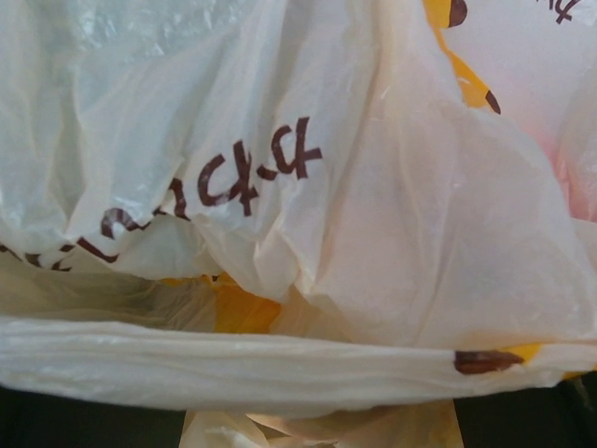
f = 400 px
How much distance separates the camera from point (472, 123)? Roughly 8.3 cm
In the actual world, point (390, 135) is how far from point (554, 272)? Roughly 4.3 cm
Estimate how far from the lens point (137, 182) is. Roughly 9.3 cm
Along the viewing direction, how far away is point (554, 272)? Roughly 7.1 cm
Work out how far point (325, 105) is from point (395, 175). Roughly 2.2 cm
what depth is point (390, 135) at Roughly 8.8 cm
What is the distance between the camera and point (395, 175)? Roughly 8.6 cm
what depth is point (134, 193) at Roughly 9.3 cm
